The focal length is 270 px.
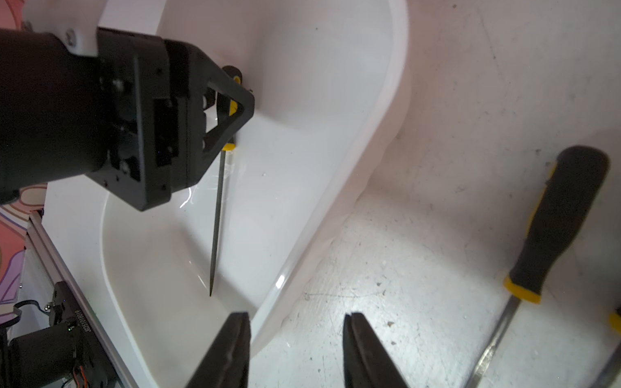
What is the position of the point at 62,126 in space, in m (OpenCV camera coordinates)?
(-0.099, -0.025, 0.105)

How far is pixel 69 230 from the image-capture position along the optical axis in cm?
41.7

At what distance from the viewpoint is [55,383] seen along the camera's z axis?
15.64 inches

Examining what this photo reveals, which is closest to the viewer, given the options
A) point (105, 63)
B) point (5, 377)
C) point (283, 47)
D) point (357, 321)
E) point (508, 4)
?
point (357, 321)

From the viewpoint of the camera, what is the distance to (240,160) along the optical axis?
0.221 metres

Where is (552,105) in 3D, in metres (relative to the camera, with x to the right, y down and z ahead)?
(0.109, -0.038, 0.125)

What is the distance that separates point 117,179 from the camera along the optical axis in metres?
0.127

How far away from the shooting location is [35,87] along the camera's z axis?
96mm

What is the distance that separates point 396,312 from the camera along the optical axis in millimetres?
161

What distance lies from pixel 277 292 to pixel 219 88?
0.355ft

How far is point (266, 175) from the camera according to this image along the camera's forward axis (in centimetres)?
20.7

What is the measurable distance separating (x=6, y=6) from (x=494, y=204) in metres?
0.679

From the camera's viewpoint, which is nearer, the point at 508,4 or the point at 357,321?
the point at 357,321

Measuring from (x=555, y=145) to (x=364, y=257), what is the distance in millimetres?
106

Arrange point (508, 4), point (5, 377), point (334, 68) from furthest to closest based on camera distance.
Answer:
point (5, 377), point (334, 68), point (508, 4)

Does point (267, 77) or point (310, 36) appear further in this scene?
point (267, 77)

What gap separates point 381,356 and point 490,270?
0.093 meters

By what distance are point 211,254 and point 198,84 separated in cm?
14.9

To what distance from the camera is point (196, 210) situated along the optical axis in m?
0.251

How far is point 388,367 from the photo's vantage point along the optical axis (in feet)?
0.236

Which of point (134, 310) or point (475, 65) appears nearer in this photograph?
point (475, 65)

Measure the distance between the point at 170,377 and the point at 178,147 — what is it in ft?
0.450

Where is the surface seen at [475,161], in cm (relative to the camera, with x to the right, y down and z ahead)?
(8.3, -1.6, 14.0)
